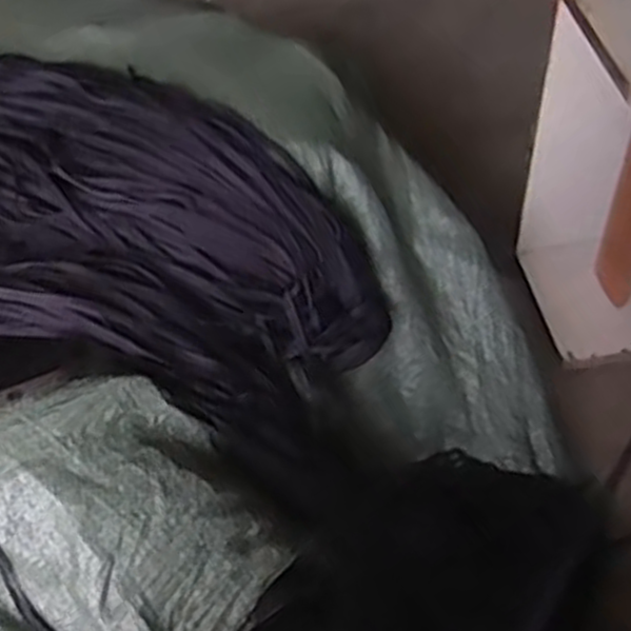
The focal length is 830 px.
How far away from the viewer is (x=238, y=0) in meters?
2.213

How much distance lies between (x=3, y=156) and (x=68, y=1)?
345 millimetres

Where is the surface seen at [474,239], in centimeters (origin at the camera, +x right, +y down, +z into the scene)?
(18.4, -8.4, 95.2)

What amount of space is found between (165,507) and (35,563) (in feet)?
0.319

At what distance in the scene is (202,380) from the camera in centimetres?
68.1

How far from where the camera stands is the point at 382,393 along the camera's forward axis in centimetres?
93.7

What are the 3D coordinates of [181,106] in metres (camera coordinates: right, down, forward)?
(-0.125, -0.194, 0.800)

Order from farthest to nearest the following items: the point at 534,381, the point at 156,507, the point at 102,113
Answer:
the point at 534,381 → the point at 102,113 → the point at 156,507

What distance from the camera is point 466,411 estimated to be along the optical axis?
945mm

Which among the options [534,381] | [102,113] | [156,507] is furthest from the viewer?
[534,381]

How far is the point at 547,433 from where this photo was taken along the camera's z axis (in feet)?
3.100

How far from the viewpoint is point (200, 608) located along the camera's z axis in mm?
593

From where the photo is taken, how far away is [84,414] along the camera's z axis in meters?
0.607

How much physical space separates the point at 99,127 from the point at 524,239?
0.647 metres

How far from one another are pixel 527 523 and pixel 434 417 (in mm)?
153

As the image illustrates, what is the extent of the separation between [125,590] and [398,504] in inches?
12.92

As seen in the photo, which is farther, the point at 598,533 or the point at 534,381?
the point at 534,381

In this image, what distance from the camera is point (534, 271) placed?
1201 mm

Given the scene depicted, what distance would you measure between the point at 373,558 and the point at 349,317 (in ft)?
0.748

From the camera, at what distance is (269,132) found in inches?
32.30

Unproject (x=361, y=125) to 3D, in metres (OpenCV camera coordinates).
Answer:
(0.052, -0.203, 0.913)

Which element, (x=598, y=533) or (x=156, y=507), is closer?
(x=156, y=507)
